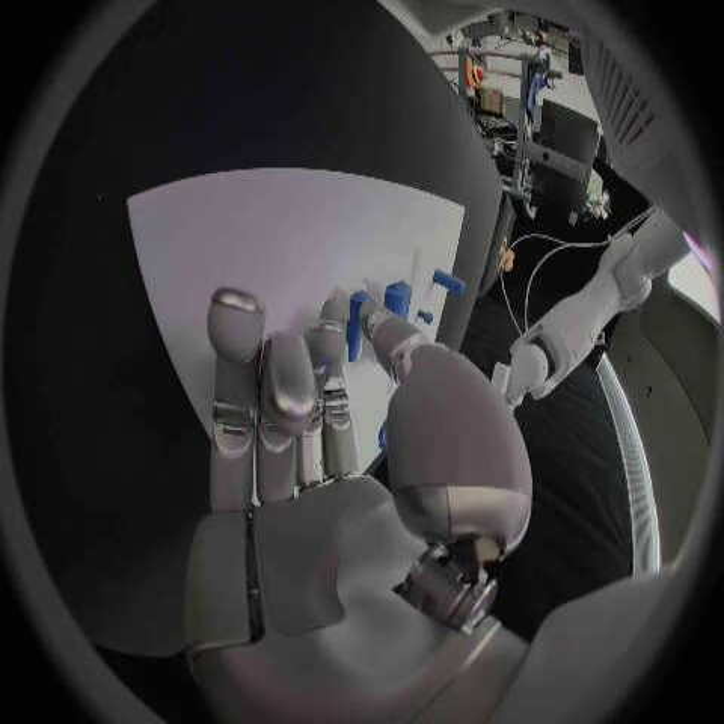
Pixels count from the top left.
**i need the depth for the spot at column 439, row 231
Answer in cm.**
Its depth is about 23.4 cm.

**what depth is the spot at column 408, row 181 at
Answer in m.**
Maybe 0.159 m.

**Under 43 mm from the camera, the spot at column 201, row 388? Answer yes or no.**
no

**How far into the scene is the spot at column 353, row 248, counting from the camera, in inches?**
Estimated at 5.7 in.

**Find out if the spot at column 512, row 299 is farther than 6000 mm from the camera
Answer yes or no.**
no

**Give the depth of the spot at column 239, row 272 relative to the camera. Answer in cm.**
Depth: 9.2 cm.

